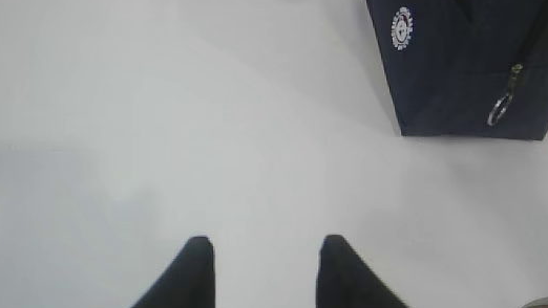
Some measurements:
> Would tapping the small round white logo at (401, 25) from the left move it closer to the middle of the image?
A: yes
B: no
B: no
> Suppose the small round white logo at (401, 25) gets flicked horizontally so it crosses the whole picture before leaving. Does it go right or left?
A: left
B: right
A: left
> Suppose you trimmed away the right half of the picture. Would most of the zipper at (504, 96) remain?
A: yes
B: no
B: no
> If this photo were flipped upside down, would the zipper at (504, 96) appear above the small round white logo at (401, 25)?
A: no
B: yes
B: yes
